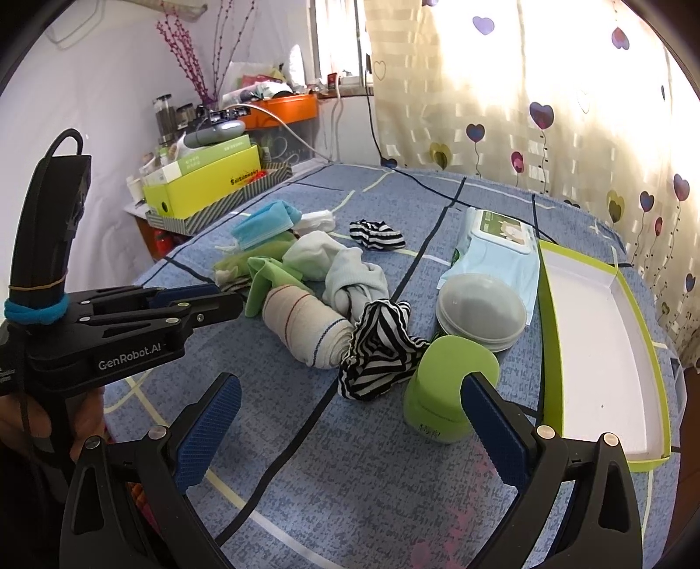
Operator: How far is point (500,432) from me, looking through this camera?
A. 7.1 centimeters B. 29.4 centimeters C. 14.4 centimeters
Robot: A
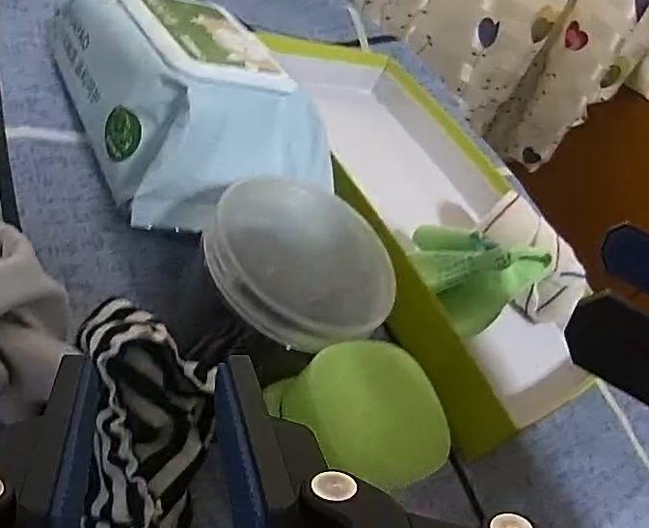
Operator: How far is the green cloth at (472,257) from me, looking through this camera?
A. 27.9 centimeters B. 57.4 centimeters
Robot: A
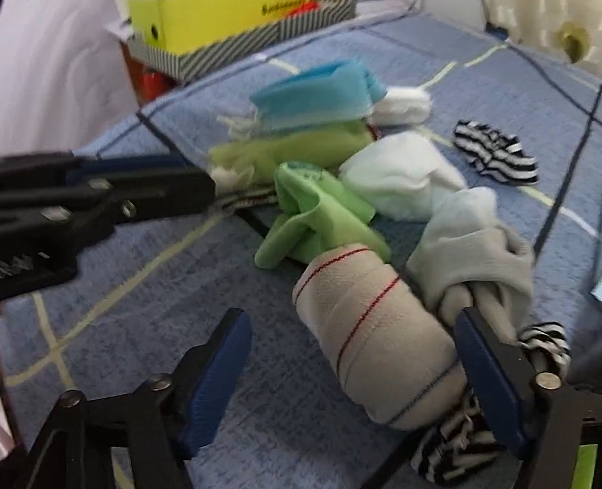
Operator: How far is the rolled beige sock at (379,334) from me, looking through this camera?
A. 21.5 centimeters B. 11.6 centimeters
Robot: B
